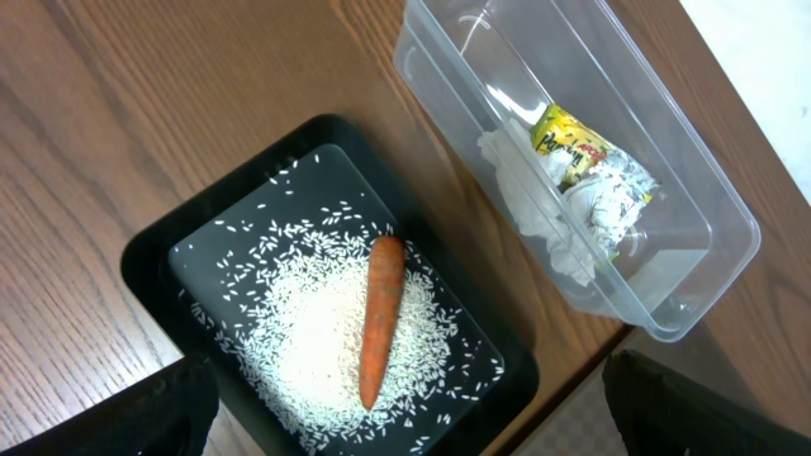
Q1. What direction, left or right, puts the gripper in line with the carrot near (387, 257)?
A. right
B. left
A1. B. left

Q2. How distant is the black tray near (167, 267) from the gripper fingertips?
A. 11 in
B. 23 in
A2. A. 11 in

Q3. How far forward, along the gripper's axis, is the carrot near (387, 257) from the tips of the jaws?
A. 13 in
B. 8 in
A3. B. 8 in

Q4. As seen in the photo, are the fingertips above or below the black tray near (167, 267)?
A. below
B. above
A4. A. below

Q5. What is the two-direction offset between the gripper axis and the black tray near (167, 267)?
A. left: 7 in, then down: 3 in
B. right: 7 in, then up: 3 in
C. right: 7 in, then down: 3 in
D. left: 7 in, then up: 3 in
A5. A. left: 7 in, then down: 3 in

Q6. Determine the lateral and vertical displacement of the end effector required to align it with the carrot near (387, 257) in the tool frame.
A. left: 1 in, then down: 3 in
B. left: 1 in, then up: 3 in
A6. A. left: 1 in, then down: 3 in

